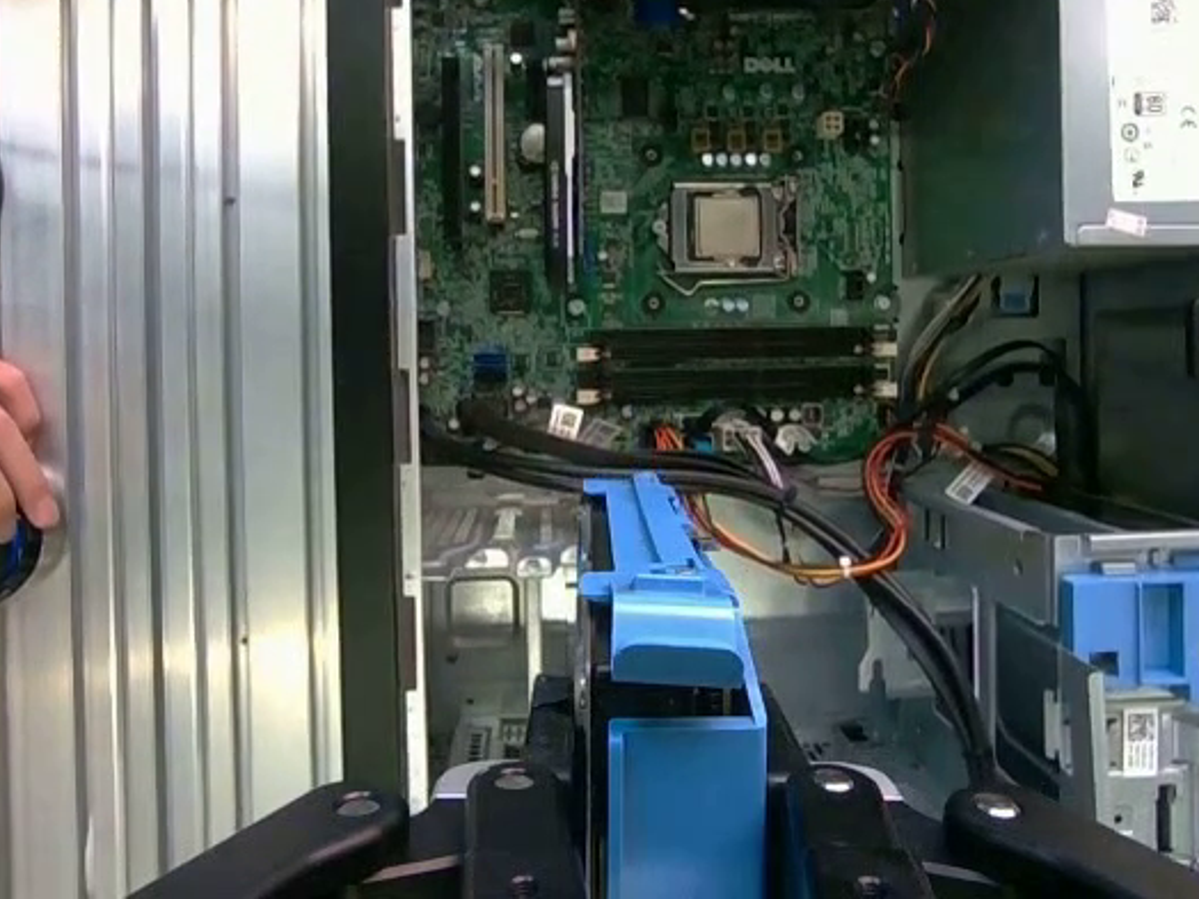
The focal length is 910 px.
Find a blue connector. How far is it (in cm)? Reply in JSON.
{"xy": [1184, 630], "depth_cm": 31.6}
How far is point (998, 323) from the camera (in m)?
0.476
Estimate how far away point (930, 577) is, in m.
0.417
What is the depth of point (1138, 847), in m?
0.097
